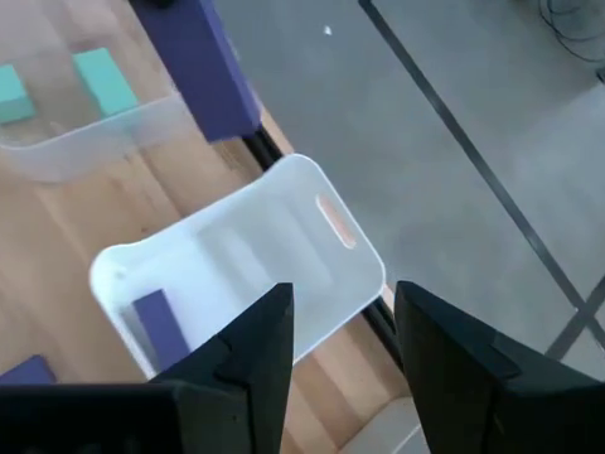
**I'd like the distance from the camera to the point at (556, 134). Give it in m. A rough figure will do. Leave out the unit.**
2.0

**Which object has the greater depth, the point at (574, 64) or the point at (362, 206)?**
point at (574, 64)

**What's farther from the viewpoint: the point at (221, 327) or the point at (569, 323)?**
point at (569, 323)

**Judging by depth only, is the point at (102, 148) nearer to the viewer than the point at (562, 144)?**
Yes.

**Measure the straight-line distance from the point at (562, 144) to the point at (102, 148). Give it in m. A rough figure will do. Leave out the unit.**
2.2

